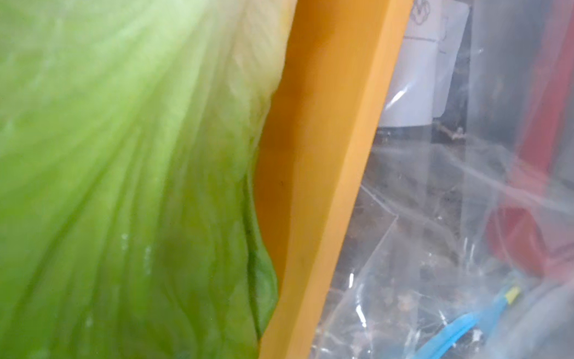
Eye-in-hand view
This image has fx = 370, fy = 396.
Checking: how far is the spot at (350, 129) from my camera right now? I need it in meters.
Estimated at 0.107 m.
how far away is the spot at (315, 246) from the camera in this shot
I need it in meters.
Its depth is about 0.106 m.
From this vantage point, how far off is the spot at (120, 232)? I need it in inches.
2.9 in or so.
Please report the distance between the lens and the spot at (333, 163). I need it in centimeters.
Somewhere near 10.9 cm.
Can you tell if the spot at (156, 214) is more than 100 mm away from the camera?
no
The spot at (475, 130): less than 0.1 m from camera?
no
